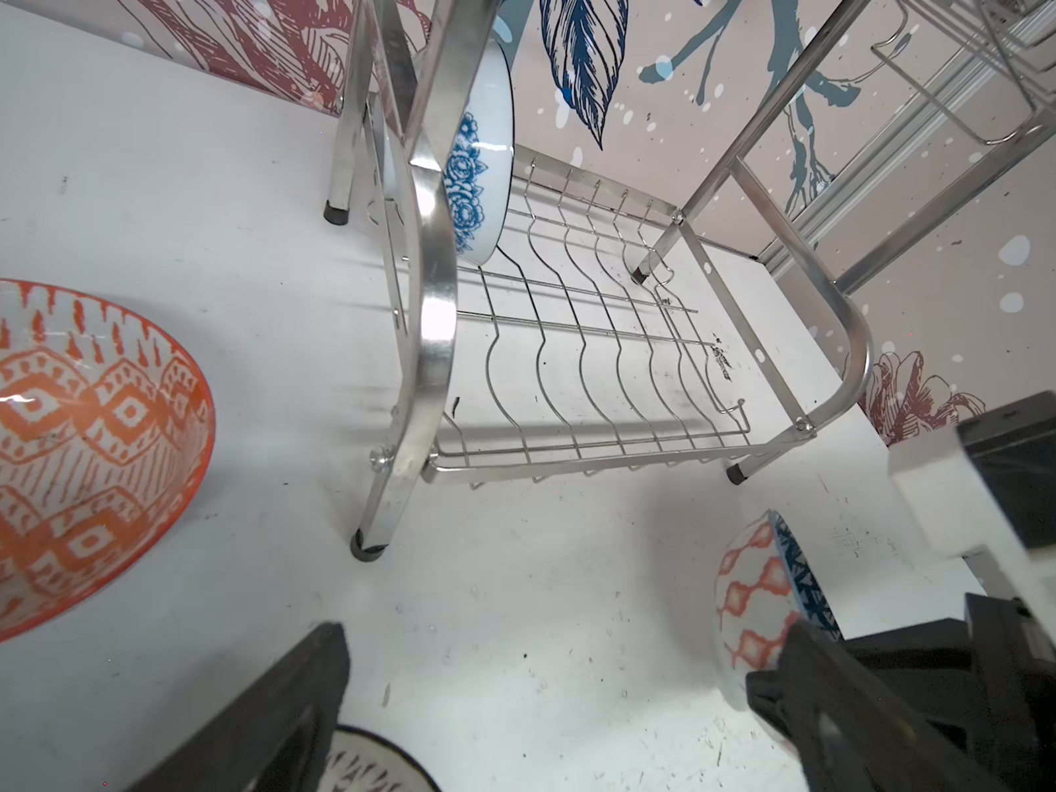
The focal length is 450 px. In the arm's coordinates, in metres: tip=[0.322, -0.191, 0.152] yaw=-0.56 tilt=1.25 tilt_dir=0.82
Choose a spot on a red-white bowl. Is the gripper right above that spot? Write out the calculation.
Red-white bowl: at (54, 453)
Where the gripper would land: (389, 731)
Error right in the image ≈ -0.149 m
Error up in the image ≈ 0.073 m
Image right, in the arm's axes = (cos(yaw), sin(yaw)) = (cos(-0.56), sin(-0.56)) = (0.847, -0.531)
Image up, in the arm's axes = (-sin(yaw), cos(yaw)) = (0.531, 0.847)
Move = error right × image right + error up × image up = -0.149 × (0.847, -0.531) + 0.073 × (0.531, 0.847) = (-0.087, 0.141) m
Target = tip + move = (0.322, -0.191) + (-0.087, 0.141) = (0.235, -0.050) m
Length of the move = √((-0.087)² + 0.141²) = 0.166 m
Lined up (within 0.02 m)? 0.166 ≥ 0.02, so no
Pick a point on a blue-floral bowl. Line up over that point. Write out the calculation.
Blue-floral bowl: at (478, 157)
Where the gripper would land: (389, 731)
Error right in the image ≈ -0.038 m (measured in the arm's xy plane; from this camera angle, the point appears right of the landing spot)
Error up in the image ≈ 0.203 m
Image right, in the arm's axes = (cos(yaw), sin(yaw)) = (cos(-0.56), sin(-0.56)) = (0.847, -0.531)
Image up, in the arm's axes = (-sin(yaw), cos(yaw)) = (0.531, 0.847)
Move = error right × image right + error up × image up = -0.038 × (0.847, -0.531) + 0.203 × (0.531, 0.847) = (0.076, 0.192) m
Target = tip + move = (0.322, -0.191) + (0.076, 0.192) = (0.398, 0.001) m
Length of the move = √(0.076² + 0.192²) = 0.206 m
Already lined up (within 0.02 m)? 0.206 ≥ 0.02, so no
